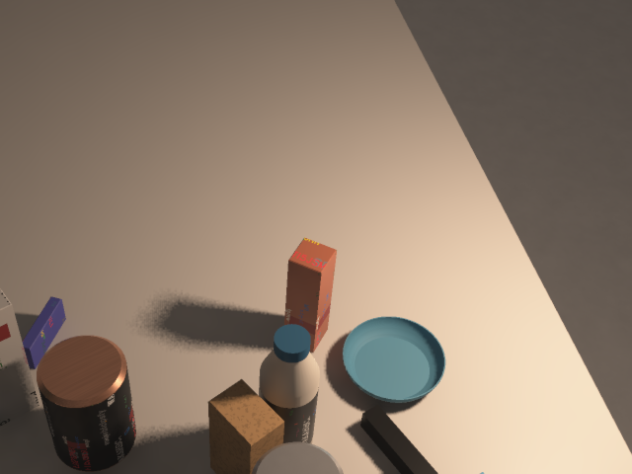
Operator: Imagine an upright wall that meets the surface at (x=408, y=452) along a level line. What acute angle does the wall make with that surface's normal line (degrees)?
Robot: 0
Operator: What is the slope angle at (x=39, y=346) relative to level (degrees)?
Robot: 89
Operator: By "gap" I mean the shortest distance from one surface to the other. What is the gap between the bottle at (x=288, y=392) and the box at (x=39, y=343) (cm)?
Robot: 22.9
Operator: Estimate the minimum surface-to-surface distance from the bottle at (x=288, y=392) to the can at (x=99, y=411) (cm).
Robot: 11.1
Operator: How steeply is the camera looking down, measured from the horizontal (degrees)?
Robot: 45
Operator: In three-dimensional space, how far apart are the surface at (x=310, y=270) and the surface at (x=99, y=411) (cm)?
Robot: 22.6
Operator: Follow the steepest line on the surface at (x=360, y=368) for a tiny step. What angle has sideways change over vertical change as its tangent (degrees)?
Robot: 89
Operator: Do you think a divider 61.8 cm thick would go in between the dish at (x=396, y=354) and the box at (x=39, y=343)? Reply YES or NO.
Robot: NO
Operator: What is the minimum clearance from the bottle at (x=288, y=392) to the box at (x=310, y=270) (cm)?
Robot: 7.9
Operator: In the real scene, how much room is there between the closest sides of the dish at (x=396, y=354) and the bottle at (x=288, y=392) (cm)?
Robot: 5.9
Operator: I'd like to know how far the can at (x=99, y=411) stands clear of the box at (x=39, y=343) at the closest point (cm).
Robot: 6.5
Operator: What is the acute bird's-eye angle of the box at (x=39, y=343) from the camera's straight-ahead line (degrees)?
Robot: 12
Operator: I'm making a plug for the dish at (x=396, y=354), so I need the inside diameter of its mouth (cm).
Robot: 10.0
